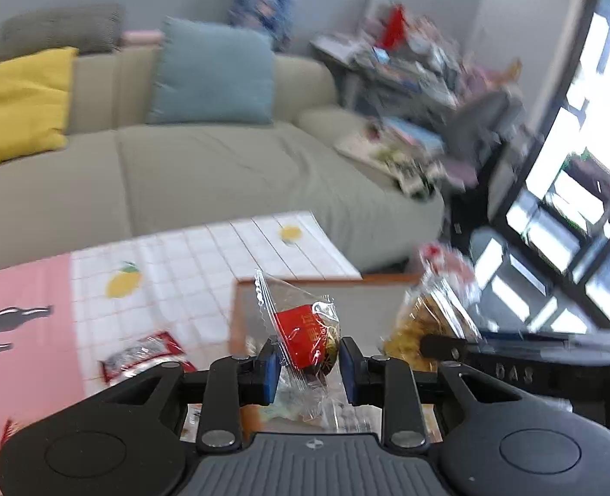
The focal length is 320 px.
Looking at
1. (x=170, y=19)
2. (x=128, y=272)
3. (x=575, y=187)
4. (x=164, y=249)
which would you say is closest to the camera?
(x=128, y=272)

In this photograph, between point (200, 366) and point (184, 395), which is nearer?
point (184, 395)

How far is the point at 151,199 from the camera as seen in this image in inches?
24.31

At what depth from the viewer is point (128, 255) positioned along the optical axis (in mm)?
472

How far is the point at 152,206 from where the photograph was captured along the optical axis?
0.602m

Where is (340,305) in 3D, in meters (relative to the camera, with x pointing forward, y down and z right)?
(0.402, 0.073, 0.045)

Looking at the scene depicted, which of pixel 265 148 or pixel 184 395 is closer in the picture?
pixel 184 395

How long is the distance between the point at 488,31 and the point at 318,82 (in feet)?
4.665

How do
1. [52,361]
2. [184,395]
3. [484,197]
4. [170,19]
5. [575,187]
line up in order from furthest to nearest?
[575,187]
[484,197]
[170,19]
[52,361]
[184,395]

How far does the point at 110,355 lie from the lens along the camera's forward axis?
33.2cm

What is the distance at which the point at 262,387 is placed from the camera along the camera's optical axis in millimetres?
91

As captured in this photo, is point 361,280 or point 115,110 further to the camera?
point 115,110

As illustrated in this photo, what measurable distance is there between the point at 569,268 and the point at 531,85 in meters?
1.182

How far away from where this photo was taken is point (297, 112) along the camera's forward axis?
129.0 cm

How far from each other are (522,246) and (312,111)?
1549 millimetres

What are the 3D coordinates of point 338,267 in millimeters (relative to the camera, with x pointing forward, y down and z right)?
(590, 36, 62)

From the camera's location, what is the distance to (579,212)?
4.408 ft

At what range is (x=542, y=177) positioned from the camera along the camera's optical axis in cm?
164.7

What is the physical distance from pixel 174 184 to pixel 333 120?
78.6cm

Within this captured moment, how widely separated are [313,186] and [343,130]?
1.615 feet

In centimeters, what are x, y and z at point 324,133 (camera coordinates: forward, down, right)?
(118.7, -44.0, 7.1)

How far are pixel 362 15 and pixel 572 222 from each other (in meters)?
1.600

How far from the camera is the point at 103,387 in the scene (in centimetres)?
29.6
